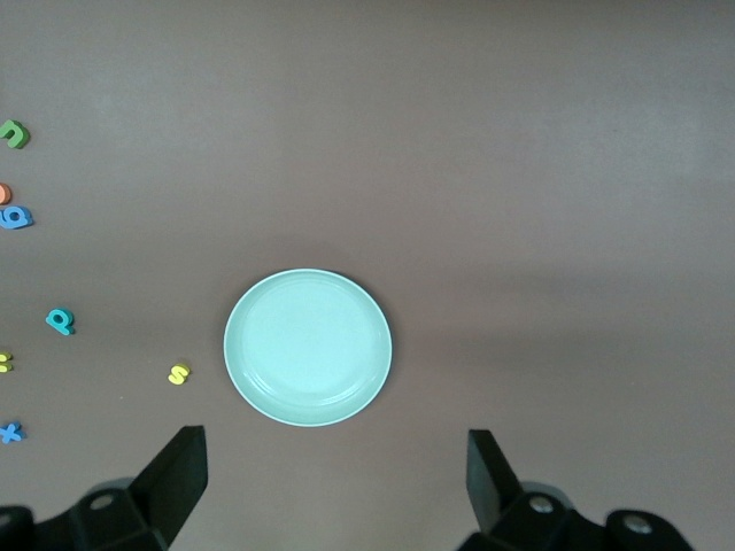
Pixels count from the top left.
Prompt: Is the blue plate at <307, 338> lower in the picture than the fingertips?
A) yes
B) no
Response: B) no

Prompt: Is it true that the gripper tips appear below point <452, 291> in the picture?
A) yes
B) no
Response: A) yes

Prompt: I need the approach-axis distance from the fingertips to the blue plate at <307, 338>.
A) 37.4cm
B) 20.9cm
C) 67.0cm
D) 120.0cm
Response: A) 37.4cm

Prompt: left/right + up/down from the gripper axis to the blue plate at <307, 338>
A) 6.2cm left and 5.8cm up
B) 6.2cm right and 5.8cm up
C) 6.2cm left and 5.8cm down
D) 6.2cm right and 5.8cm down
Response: C) 6.2cm left and 5.8cm down

